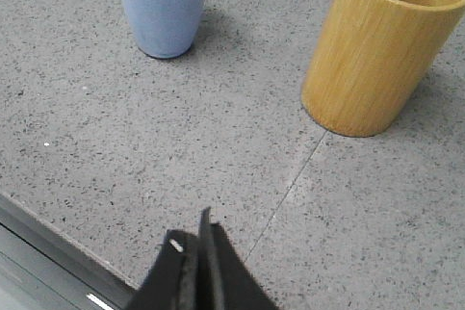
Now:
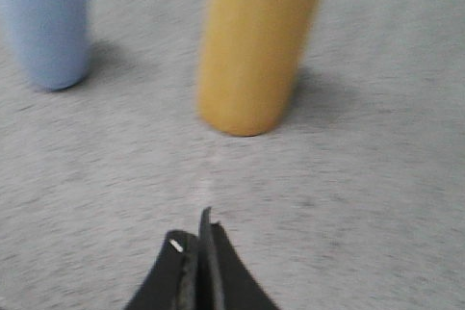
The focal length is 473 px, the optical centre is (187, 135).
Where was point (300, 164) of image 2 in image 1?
[408, 177]
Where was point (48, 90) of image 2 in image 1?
[156, 58]
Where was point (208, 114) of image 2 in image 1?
[316, 108]
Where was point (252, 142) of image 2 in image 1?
[359, 145]
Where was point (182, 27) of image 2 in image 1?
[297, 1]
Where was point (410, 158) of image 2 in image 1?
out of view
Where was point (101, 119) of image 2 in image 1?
[206, 97]
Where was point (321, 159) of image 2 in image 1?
[431, 174]
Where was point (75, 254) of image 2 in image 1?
hidden
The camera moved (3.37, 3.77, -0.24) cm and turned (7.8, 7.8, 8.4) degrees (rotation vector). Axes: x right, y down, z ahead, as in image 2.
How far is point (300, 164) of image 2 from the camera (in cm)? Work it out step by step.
Match in image 1: (408, 177)
Lens distortion: small
Without the rotation = (408, 177) rotated by (-7.8, -7.8, -8.4) degrees = (345, 212)
Disparity in y = 212 − 164 = 48 px
Pixels from centre = 212 − 135 = 77 px
Depth = (focal length × move down − pixels from centre × move ahead) ÷ disparity = (473 × 3.77 − 77 × (-0.24)) ÷ 48 = (1783.21 − (-18.48)) ÷ 48 = 1801.69 ÷ 48 = 37.5 cm
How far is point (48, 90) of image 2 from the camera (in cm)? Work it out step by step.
Match in image 1: (156, 58)
Lens distortion: small
Without the rotation = (156, 58) rotated by (-7.8, -7.8, -8.4) degrees = (85, 132)
Disparity in y = 132 − 90 = 42 px
Pixels from centre = 132 − 135 = -3 px
Depth = (focal length × move down − pixels from centre × move ahead) ÷ disparity = (473 × 3.77 − (-3) × (-0.24)) ÷ 42 = (1783.21 − 0.72) ÷ 42 = 1782.49 ÷ 42 = 42.4 cm
